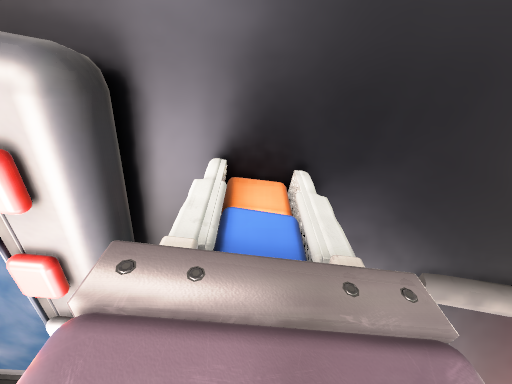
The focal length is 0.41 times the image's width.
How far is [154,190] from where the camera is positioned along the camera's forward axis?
157 mm

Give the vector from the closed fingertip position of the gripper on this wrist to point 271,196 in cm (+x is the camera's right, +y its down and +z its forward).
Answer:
(0.8, 0.9, -2.0)

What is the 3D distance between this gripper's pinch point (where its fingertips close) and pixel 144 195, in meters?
0.081

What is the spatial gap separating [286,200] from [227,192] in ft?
0.116

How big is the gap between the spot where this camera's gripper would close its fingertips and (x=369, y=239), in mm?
107

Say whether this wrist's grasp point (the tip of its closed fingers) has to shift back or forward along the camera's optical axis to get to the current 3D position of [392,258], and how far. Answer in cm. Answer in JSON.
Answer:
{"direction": "forward", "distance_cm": 4.3}

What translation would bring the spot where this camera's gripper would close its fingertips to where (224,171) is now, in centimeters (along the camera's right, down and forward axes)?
(-2.0, -0.6, -2.0)

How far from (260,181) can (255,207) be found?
0.097 ft

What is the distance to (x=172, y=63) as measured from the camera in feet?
0.379

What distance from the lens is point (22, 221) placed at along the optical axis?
4.45 inches

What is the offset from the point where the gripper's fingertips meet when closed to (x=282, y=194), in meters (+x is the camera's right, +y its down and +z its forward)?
(0.015, 0.008, -0.017)

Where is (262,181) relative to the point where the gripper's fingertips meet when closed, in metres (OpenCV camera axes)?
(0.003, -0.001, -0.006)

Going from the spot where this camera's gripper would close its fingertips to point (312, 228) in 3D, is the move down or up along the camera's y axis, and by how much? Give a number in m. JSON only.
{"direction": "down", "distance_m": 0.023}

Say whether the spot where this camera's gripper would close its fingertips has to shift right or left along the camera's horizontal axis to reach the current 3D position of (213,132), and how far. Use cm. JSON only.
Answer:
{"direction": "left", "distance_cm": 2.7}

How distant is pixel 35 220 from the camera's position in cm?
11.3

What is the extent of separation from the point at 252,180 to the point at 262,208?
3.0 centimetres

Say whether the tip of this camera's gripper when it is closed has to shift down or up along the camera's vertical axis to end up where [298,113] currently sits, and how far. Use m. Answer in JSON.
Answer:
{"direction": "up", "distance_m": 0.039}

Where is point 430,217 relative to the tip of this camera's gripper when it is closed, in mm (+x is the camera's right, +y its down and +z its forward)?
(133, 26, 19)

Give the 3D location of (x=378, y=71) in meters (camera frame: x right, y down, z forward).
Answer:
(0.065, -0.064, 0.118)

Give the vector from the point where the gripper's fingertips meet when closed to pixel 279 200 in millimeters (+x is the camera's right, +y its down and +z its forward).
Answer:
(13, 11, -23)
